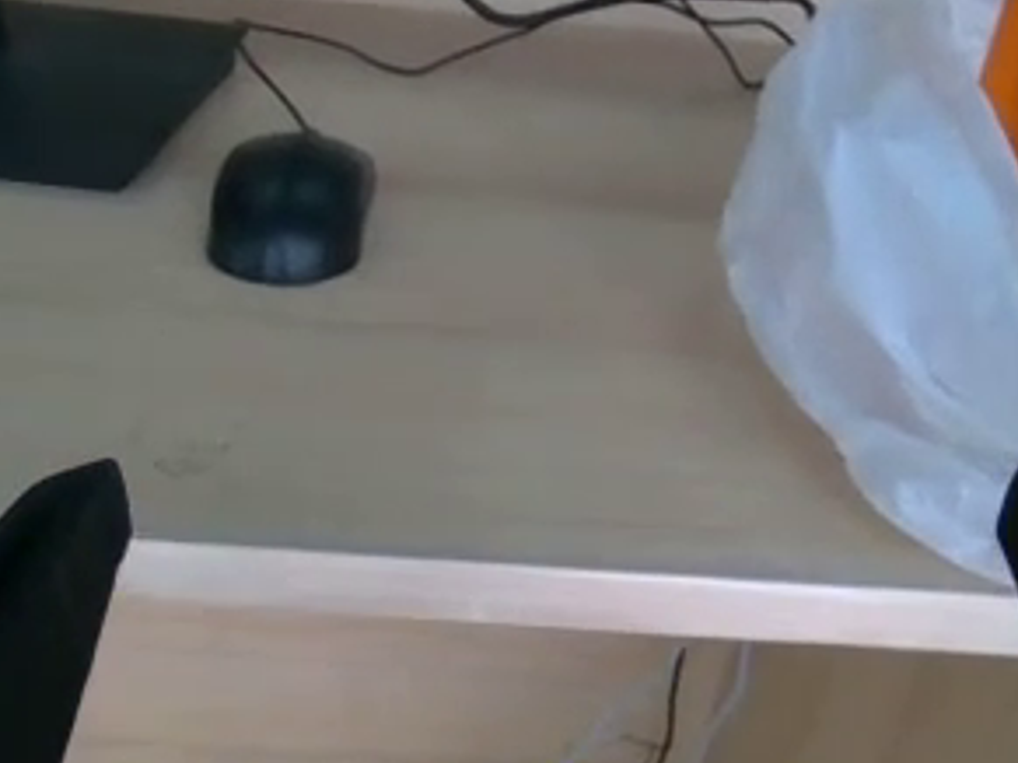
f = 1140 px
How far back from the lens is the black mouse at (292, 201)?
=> about 14.3 in
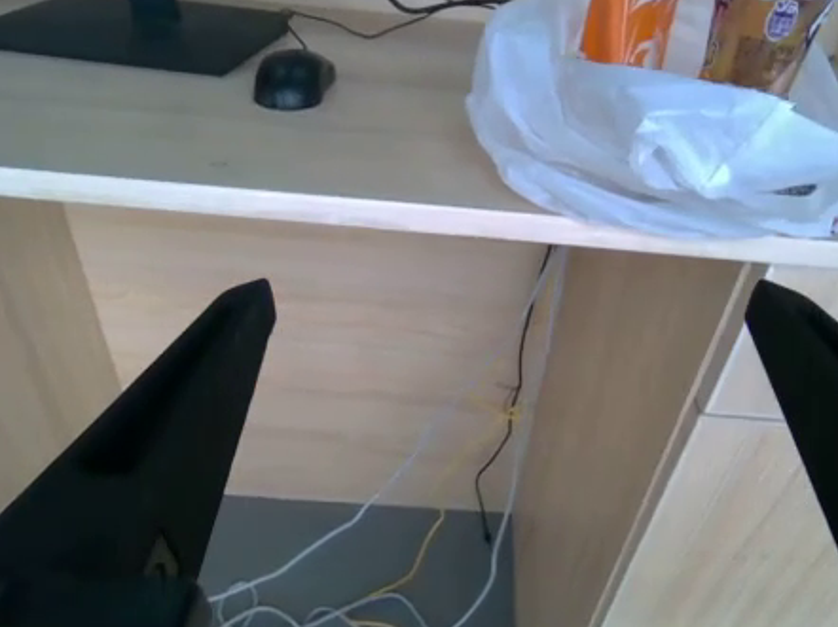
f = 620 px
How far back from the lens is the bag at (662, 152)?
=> about 10.2 in
